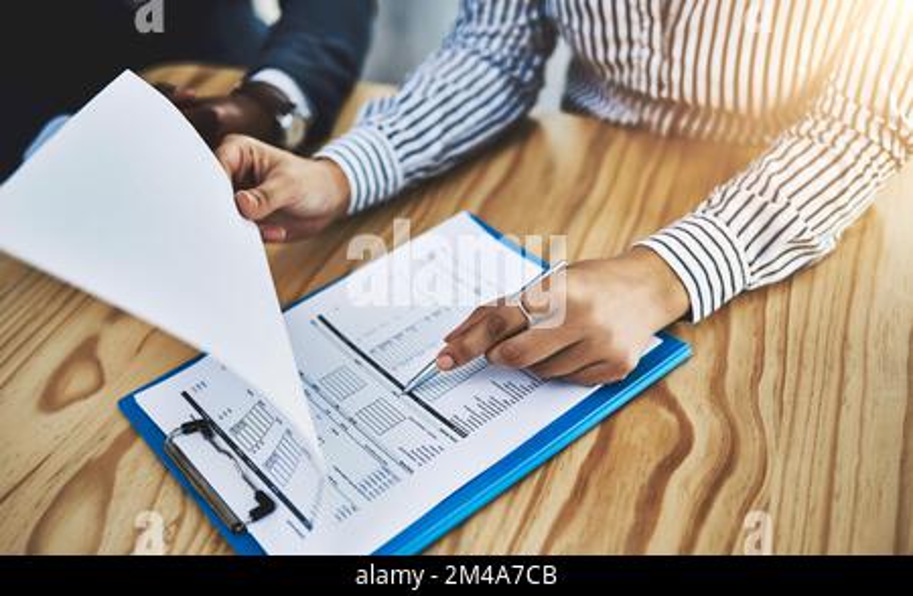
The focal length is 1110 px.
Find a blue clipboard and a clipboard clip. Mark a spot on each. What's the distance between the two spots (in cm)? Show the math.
Blue clipboard: pixel (475, 485), depth ~ 61.2 cm
Clipboard clip: pixel (203, 483), depth ~ 62.2 cm
Gap across the image ~ 15.1 cm
Depth gap = 62.2 - 61.2 = 1.0 cm
Distance = sqrt(gap across the image**2 + depth gap**2) = sqrt(15.1**2 + 1.0**2) = 15.1 cm
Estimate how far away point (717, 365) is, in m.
0.69
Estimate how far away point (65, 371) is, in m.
0.71
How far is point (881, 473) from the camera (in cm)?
62.0
